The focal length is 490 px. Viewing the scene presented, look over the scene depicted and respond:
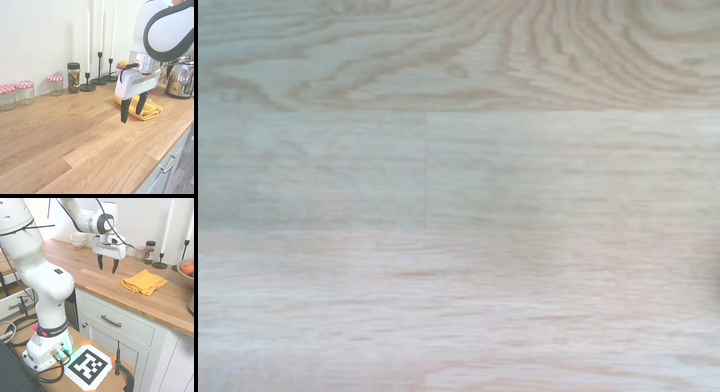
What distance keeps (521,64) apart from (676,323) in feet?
0.397

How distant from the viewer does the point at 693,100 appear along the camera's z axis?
20.1 centimetres

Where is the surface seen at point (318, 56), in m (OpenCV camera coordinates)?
(-0.061, -0.059, 0.204)

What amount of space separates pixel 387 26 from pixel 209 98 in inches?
3.11

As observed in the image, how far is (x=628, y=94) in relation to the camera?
20.1cm

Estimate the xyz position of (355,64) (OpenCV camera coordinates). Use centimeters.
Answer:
(-4.6, -5.6, 20.4)

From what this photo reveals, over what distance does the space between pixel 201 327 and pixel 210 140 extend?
7.6 cm

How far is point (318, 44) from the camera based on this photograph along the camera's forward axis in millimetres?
204

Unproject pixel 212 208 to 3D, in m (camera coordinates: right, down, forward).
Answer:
(-0.103, 0.004, 0.201)

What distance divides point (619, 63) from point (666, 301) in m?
0.098

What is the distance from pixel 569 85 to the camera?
20.2 centimetres

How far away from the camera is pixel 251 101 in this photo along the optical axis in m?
0.203

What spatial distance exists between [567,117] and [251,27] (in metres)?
0.136

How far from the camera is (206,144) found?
0.663ft

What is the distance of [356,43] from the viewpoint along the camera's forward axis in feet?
0.670

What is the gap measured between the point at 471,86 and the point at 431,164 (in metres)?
0.036

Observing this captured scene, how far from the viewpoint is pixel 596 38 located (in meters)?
0.203

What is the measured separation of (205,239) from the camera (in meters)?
0.200
